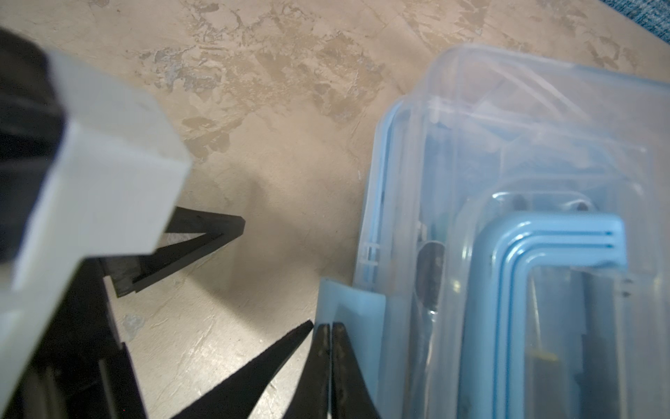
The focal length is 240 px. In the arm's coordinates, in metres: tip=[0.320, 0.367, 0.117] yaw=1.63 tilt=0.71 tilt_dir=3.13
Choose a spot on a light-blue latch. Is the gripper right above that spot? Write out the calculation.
Light-blue latch: pixel (348, 301)
Going straight down, the gripper lands at: (321, 304)
Gap right in the picture ≈ 0.009 m
Gap up in the picture ≈ 0.013 m
Picture right, in the arm's axes = (cos(yaw), sin(yaw)) = (cos(1.63), sin(1.63)) = (-0.059, 0.998)
Picture up, in the arm's axes = (-sin(yaw), cos(yaw)) = (-0.998, -0.059)
Move = gap right × picture right + gap up × picture up = 0.009 × (-0.059, 0.998) + 0.013 × (-0.998, -0.059) = (-0.014, 0.008) m
Goal = tip + move = (0.320, 0.367) + (-0.014, 0.008) = (0.306, 0.375) m
Distance to move = √((-0.014)² + 0.008²) = 0.016 m
Lined up (within 0.02 m)? 0.016 < 0.02, so yes
